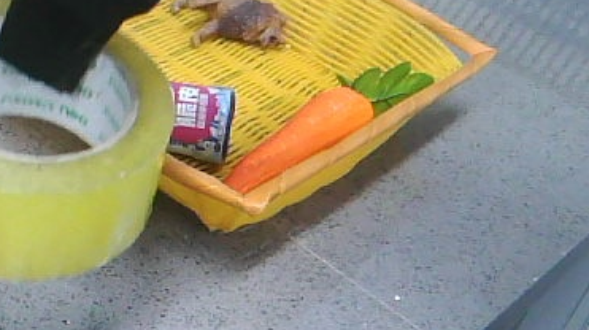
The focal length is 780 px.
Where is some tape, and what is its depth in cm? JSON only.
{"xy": [19, 167], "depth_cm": 26.5}
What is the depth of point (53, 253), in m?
0.286
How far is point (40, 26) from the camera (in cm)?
29.7
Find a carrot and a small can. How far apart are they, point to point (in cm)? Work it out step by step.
Carrot: at (302, 137), depth ≈ 48.4 cm
Small can: at (200, 119), depth ≈ 47.2 cm
Offset across the image ≈ 6.3 cm
Depth offset = 48.4 − 47.2 = 1.2 cm
Straight-line distance = √(offset across the image² + depth offset²) = √(6.3² + 1.2²) = 6.4 cm
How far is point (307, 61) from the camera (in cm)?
62.6
